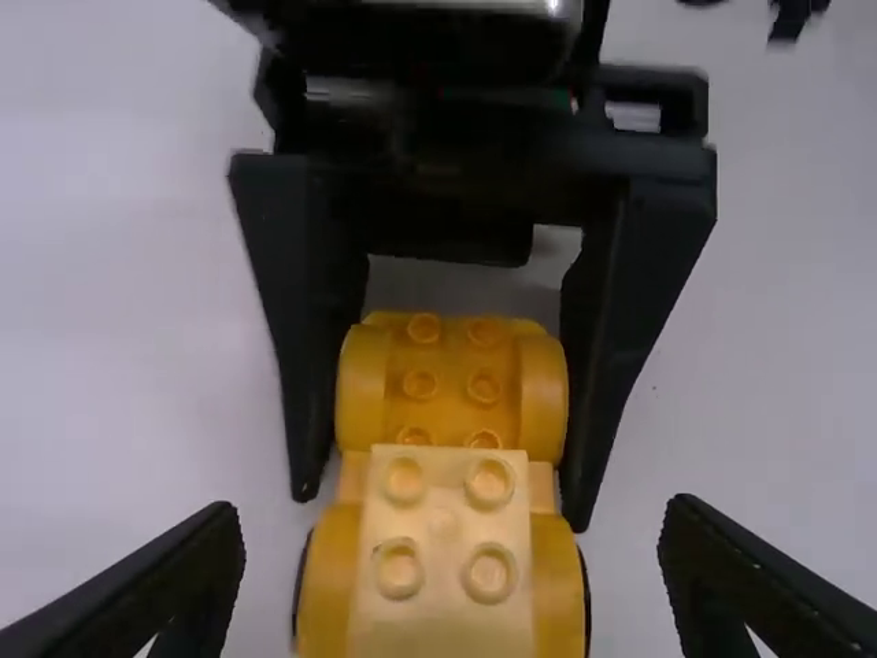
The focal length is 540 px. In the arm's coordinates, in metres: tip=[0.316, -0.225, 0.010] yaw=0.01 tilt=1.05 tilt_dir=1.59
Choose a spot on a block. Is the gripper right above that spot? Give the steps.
Block: at (425, 377)
Going straight down, the gripper lands at: (453, 538)
Offset right in the image ≈ -0.007 m
Offset up in the image ≈ 0.044 m
Image right, in the arm's axes = (cos(yaw), sin(yaw)) = (cos(0.01), sin(0.01)) = (1.000, 0.010)
Image up, in the arm's axes = (-sin(yaw), cos(yaw)) = (-0.010, 1.000)
Move = offset right × image right + offset up × image up = -0.007 × (1.000, 0.010) + 0.044 × (-0.010, 1.000) = (-0.007, 0.044) m
Target = tip + move = (0.316, -0.225) + (-0.007, 0.044) = (0.309, -0.181) m
Length of the move = √((-0.007)² + 0.044²) = 0.045 m
Lined up (within 0.02 m)? 0.045 ≥ 0.02, so no
